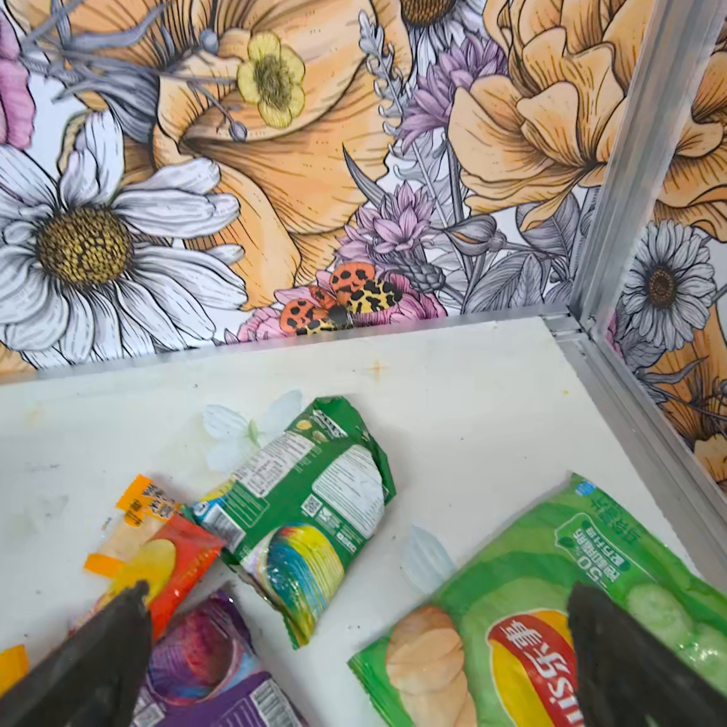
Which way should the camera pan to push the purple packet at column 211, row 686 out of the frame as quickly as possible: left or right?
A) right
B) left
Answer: A
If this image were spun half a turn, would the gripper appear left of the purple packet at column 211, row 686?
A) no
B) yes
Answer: B
